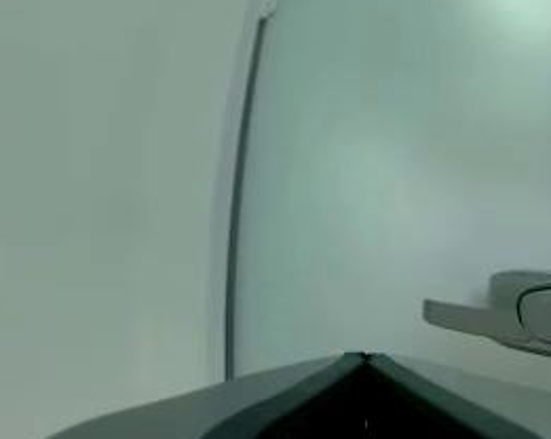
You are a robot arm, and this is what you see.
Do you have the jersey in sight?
No
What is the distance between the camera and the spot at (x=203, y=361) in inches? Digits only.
33.5
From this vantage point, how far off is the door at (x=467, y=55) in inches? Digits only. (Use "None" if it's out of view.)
25.1
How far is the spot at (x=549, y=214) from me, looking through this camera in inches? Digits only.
21.3
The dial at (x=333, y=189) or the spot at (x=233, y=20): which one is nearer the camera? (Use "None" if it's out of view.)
None
